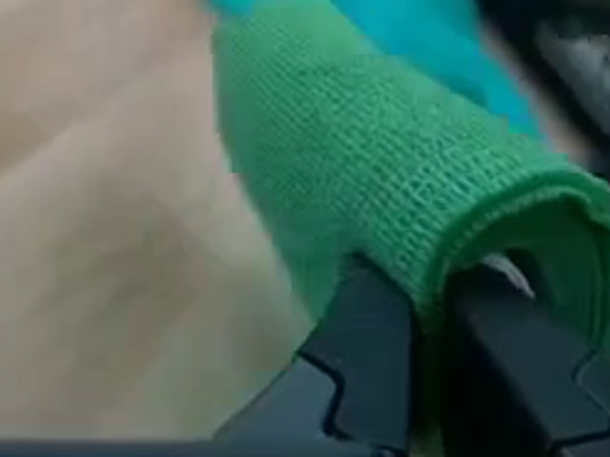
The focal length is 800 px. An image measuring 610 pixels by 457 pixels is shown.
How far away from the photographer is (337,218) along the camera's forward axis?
97 mm

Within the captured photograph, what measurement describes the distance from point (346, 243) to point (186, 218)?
39 mm

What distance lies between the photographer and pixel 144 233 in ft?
0.393

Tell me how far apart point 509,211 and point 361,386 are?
0.093 ft

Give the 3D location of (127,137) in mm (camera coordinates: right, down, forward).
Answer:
(-28, -14, 126)

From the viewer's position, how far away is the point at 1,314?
0.099 meters

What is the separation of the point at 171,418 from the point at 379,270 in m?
0.035

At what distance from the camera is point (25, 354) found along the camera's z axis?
0.099 metres

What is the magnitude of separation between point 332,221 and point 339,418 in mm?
38

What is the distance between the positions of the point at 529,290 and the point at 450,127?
0.88 inches

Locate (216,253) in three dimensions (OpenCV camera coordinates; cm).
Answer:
(-1.4, 0.4, 12.8)

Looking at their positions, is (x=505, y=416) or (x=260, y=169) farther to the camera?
(x=260, y=169)

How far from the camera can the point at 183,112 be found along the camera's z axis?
0.138 metres

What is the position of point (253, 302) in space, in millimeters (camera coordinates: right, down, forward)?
(-8, 11, 129)

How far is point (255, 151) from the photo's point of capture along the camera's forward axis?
0.115 m

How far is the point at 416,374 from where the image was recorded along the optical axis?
76 mm

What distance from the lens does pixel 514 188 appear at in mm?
86

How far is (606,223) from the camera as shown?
92 mm

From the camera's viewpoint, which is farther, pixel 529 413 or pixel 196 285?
pixel 196 285

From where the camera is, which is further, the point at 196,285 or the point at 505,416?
the point at 196,285

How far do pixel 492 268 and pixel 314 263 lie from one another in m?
0.022
